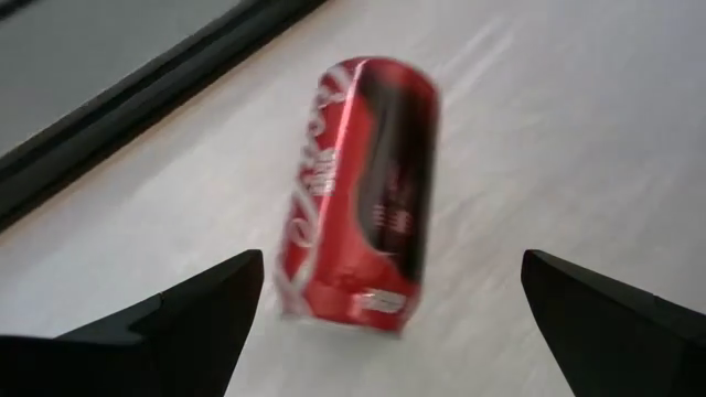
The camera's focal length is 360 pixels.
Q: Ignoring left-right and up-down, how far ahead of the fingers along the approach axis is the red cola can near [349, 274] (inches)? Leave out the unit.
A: 0.7
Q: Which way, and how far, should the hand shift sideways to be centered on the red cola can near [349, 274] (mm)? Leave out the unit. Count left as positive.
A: 13
